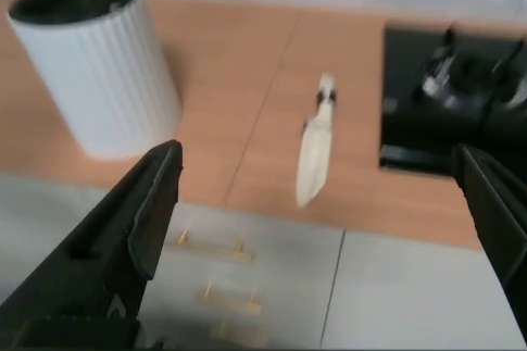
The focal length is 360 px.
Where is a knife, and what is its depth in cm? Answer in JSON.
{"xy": [314, 152], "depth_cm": 50.2}
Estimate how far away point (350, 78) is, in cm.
63.6
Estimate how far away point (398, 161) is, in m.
0.506
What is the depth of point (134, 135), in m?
0.469
